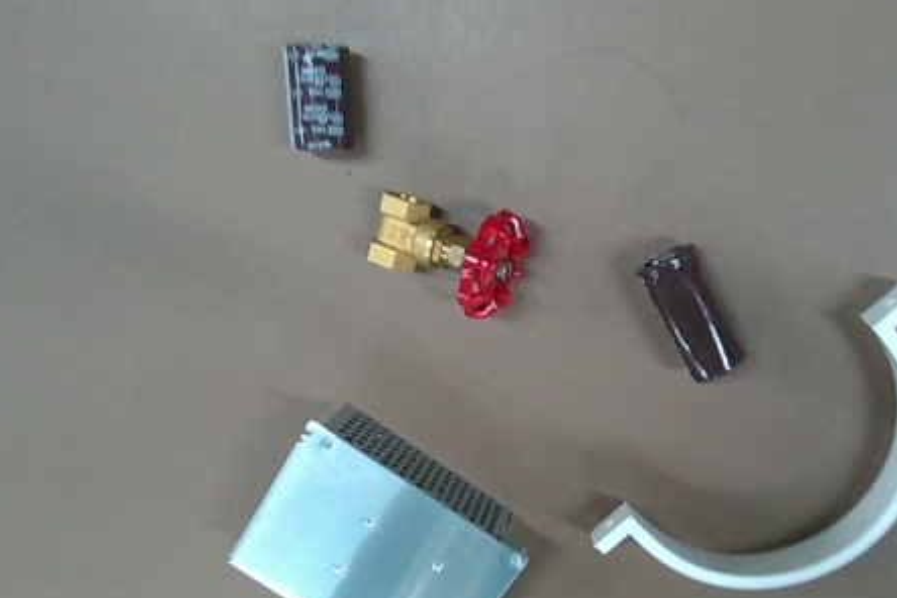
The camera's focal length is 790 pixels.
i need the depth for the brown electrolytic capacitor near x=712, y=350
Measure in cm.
37.0 centimeters
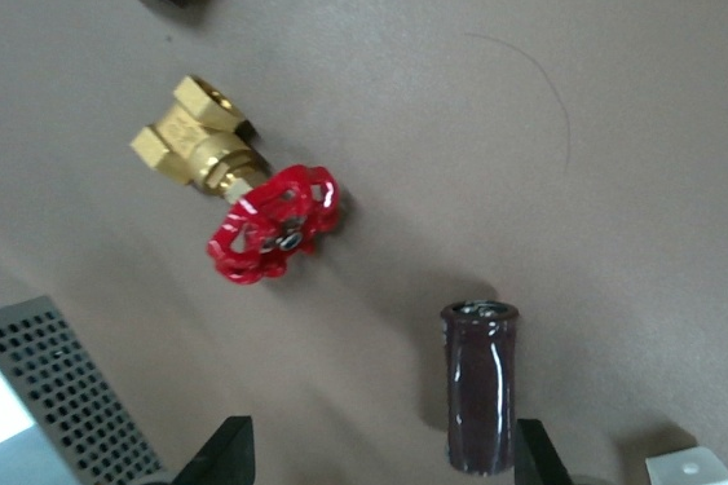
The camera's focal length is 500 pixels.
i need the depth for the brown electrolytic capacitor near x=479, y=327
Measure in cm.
18.3 centimeters
